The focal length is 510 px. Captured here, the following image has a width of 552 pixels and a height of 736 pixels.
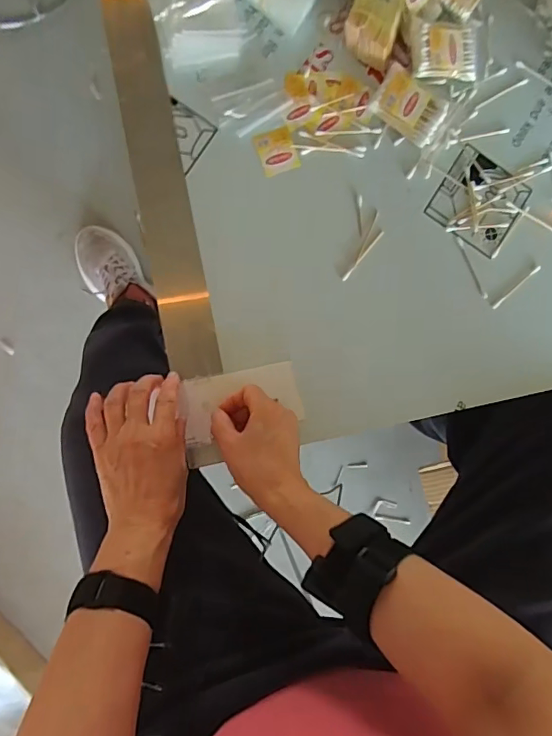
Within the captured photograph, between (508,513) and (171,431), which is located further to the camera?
(508,513)

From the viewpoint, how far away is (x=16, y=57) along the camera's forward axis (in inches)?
39.40

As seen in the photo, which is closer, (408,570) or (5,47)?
(408,570)

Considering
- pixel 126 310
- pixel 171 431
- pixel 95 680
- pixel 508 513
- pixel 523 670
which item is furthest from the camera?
pixel 126 310

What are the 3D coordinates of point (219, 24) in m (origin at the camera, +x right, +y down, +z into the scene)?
(-0.057, -0.348, 0.512)

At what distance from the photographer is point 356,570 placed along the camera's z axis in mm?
354

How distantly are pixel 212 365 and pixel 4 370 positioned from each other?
0.599m

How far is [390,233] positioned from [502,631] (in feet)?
1.238

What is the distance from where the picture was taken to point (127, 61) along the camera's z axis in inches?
20.02

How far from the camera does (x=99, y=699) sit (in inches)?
12.22

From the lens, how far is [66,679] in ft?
1.034

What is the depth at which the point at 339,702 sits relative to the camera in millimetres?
384

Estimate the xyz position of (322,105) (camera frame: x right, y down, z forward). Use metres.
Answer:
(0.049, -0.274, 0.528)

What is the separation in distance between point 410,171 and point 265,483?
14.21 inches

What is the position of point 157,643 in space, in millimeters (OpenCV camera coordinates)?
(-86, 201, 369)

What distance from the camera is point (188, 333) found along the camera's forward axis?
0.507m

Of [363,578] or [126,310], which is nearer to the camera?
[363,578]

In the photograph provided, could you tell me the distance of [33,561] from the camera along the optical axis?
2.912ft

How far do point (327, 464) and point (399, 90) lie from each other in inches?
25.70

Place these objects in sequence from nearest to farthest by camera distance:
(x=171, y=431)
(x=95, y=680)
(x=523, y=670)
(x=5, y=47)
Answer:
(x=523, y=670), (x=95, y=680), (x=171, y=431), (x=5, y=47)

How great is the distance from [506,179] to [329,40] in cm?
23.9

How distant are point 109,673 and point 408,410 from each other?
0.356m

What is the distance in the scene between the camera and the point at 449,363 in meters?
0.533
